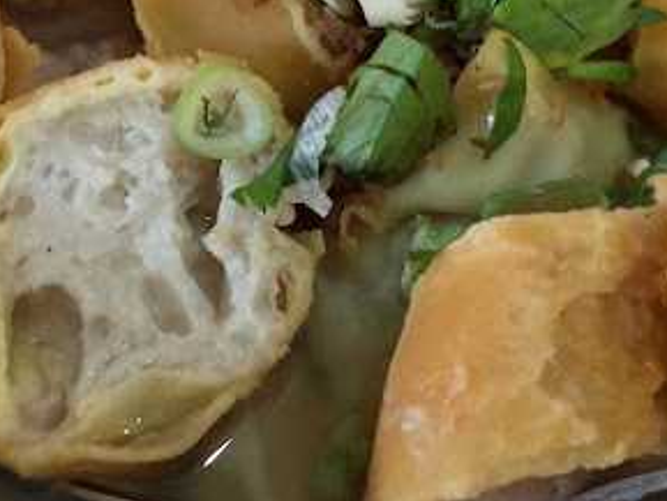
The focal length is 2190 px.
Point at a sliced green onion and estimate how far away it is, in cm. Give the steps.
Pixel: (391, 111)
Opposite edges: (356, 176), (425, 47)
Size in pixels = √((425 - 356)² + (176 - 47)²) = 146 px
True size ≈ 1.7 cm
Depth = focal length × true size / size in pixels = 2190 × 1.7 / 146 = 25.5 cm
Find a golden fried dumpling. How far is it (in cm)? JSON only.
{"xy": [86, 285], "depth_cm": 25.4}
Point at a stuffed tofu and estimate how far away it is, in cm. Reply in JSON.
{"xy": [561, 361], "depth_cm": 23.1}
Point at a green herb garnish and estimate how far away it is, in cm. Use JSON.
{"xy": [582, 5], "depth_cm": 25.4}
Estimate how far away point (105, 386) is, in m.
0.25
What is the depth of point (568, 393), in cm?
22.9
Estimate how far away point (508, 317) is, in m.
0.23
